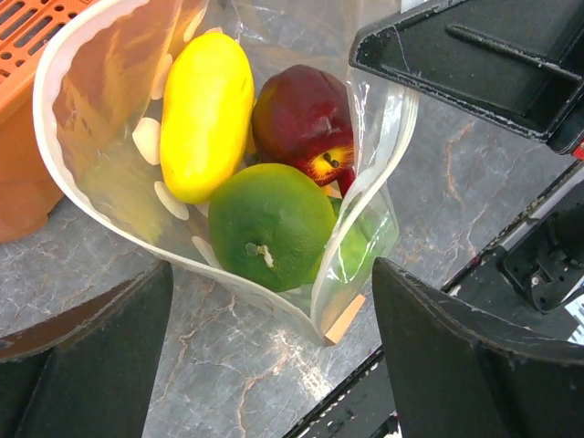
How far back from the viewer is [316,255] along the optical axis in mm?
200

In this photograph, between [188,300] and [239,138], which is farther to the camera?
[188,300]

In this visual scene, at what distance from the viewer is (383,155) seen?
0.156m

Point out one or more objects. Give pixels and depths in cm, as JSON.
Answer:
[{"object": "yellow pepper", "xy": [207, 114], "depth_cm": 22.6}]

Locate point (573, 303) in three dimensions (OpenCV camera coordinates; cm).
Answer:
(30.1, 9.0, 43.0)

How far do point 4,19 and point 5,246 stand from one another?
232 millimetres

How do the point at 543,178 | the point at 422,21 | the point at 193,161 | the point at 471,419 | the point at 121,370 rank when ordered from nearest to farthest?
the point at 471,419 → the point at 121,370 → the point at 422,21 → the point at 193,161 → the point at 543,178

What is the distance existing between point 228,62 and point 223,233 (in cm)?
10.5

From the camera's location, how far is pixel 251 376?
0.324 m

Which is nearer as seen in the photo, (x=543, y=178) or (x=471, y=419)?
(x=471, y=419)

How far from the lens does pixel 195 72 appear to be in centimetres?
22.8

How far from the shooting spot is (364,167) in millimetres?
158

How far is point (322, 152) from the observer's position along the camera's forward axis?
234mm

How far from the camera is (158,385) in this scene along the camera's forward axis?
0.304 m

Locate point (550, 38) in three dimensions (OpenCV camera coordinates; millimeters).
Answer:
(91, -64, 142)

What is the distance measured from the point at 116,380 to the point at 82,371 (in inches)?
0.74

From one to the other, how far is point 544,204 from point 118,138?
1.556ft

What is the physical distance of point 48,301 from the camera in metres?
0.307
